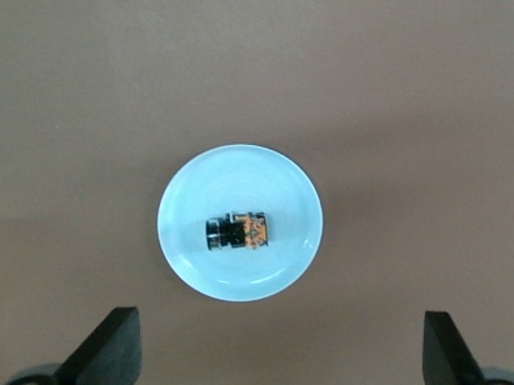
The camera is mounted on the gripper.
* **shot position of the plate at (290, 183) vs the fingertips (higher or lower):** higher
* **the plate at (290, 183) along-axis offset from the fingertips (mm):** 394
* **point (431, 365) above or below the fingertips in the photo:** below
